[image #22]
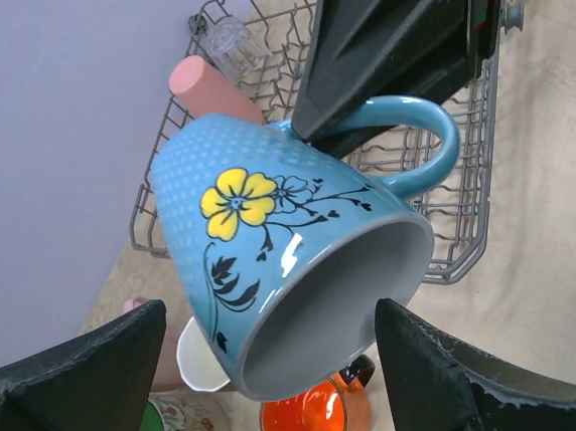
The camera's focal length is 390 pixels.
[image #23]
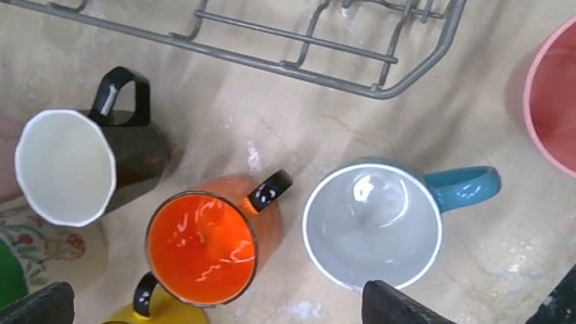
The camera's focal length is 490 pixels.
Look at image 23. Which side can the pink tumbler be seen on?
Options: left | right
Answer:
right
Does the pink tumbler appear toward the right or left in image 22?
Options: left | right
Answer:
left
